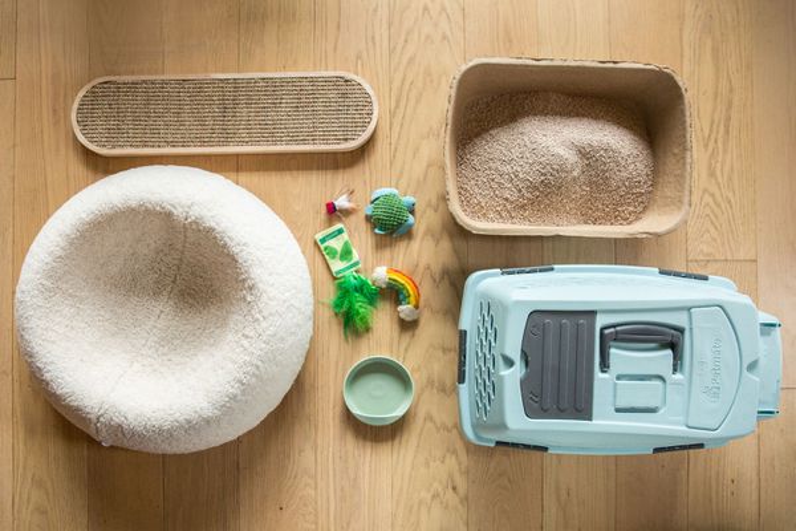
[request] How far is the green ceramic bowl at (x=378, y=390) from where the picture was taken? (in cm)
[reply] 142 cm.
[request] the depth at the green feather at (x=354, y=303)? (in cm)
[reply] 141 cm.
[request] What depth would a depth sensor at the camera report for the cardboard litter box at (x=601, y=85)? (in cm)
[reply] 136 cm.
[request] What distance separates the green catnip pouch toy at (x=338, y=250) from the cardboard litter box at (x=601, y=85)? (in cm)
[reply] 53 cm.
